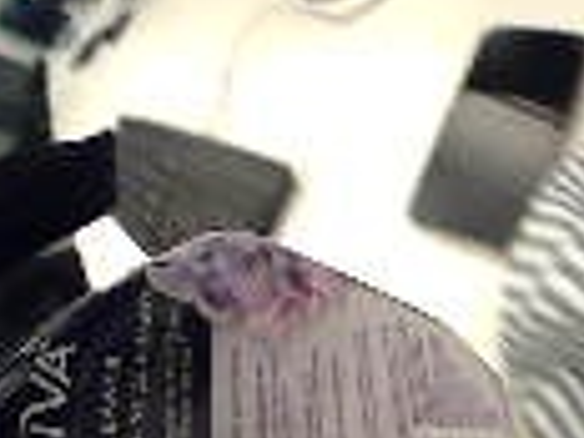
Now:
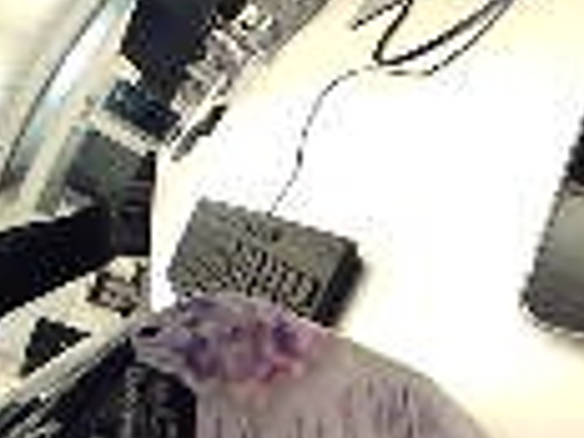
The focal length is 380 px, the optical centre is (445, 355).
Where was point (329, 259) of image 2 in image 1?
[268, 181]
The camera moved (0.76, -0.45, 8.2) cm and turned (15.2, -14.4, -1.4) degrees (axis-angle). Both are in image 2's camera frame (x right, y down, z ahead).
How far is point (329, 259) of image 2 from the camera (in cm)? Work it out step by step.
In image 1: (268, 181)
Lens distortion: too large to triangulate
Estimated depth ≈ 18.6 cm
